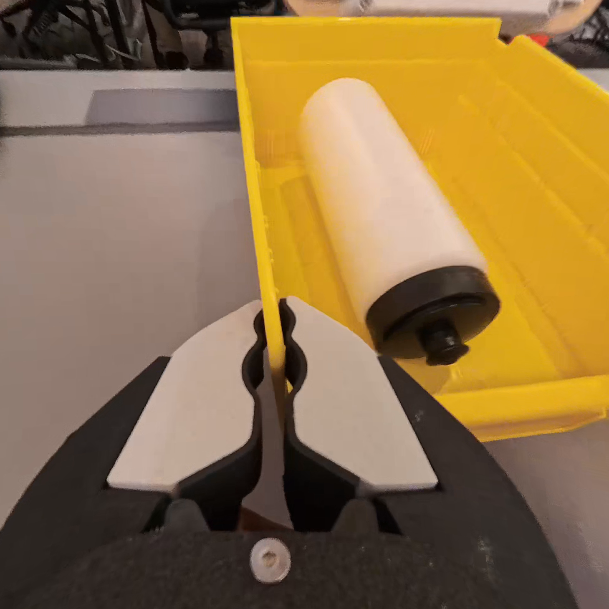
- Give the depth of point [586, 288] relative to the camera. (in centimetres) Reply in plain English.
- From the lens, point [586, 288] is about 22.0 centimetres away.
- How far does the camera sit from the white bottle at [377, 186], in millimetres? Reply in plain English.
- The z-distance from the camera to the white bottle at [377, 186] is 200 millimetres.
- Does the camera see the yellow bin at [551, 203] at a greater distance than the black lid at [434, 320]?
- yes
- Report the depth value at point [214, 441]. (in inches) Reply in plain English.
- Looking through the camera, point [214, 441] is about 2.7 inches away.
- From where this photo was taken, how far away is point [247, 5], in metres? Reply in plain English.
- Looking through the camera, point [247, 5] is about 1.488 metres away.
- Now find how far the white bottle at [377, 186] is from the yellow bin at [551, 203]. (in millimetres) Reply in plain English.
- In the real scene, the yellow bin at [551, 203] and the white bottle at [377, 186] are separated by 128 millimetres, point to point.
